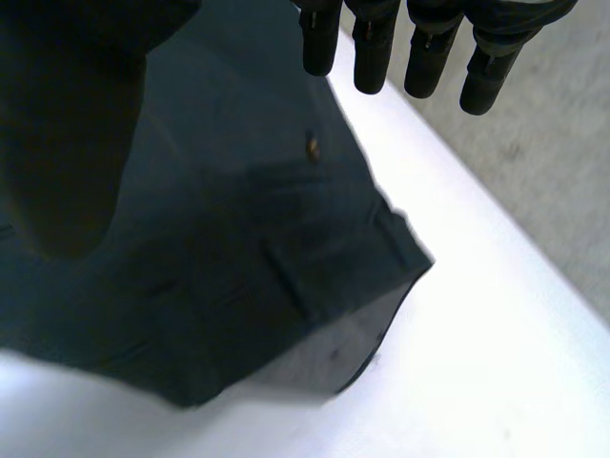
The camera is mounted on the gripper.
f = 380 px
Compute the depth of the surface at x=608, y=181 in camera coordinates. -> I'd estimate 523 mm.
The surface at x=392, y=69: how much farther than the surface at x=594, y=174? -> 165 mm, approximately.
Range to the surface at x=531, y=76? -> Estimated at 556 mm.
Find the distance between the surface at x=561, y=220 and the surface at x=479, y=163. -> Close to 151 mm.
